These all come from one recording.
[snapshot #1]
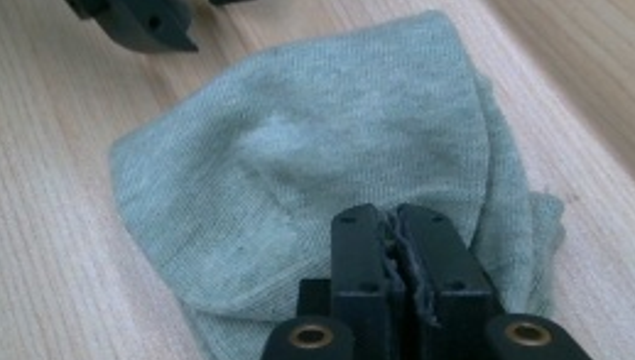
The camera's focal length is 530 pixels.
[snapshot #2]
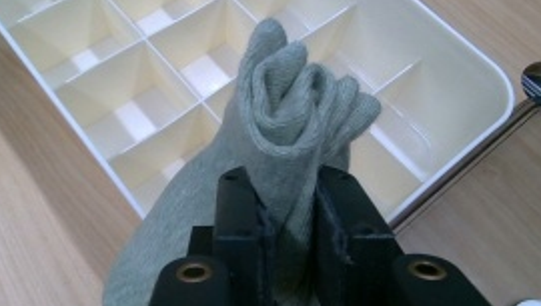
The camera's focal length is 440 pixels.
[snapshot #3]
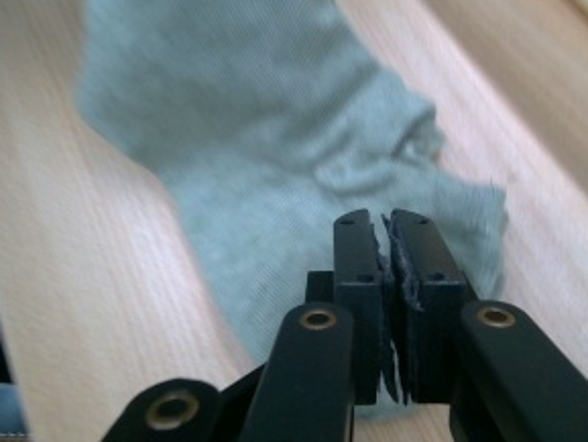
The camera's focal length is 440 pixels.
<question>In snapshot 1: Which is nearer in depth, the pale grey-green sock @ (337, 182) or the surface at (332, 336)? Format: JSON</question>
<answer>{"result": "surface at (332, 336)"}</answer>
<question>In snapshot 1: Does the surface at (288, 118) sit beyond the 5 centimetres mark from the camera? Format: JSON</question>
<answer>{"result": true}</answer>
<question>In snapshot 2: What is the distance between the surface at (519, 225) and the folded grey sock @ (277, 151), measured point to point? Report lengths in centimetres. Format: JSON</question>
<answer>{"result_cm": 25.9}</answer>
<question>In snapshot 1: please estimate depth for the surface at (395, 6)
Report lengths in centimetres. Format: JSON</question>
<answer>{"result_cm": 14.9}</answer>
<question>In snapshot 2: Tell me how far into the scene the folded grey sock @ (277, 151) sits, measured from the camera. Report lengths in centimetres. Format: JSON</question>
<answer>{"result_cm": 8.6}</answer>
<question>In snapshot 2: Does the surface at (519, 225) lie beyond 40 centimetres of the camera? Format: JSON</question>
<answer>{"result": false}</answer>
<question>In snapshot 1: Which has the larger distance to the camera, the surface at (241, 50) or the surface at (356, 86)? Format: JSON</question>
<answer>{"result": "surface at (241, 50)"}</answer>
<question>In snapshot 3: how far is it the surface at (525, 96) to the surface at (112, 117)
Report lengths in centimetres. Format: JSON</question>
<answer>{"result_cm": 12.6}</answer>
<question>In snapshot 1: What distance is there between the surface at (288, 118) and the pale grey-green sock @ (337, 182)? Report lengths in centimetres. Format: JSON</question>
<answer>{"result_cm": 1.4}</answer>
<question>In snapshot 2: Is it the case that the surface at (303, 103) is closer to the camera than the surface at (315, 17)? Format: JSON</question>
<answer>{"result": true}</answer>
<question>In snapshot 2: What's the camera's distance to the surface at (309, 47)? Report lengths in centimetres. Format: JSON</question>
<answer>{"result_cm": 29.6}</answer>
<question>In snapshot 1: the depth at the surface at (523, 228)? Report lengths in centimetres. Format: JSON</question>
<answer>{"result_cm": 9.3}</answer>
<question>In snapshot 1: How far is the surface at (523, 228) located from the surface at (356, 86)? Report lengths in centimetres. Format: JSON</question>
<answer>{"result_cm": 3.9}</answer>
